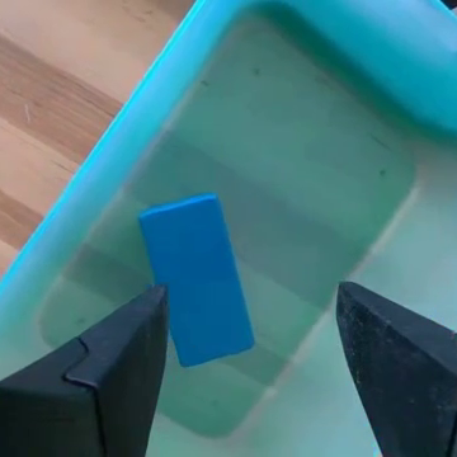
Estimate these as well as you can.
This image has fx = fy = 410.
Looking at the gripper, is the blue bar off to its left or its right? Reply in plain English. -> To grasp the blue bar, the jaws have to slide left.
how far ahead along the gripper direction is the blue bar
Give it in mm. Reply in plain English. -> In the gripper's forward direction, the gap from the tips to the blue bar measures 41 mm.
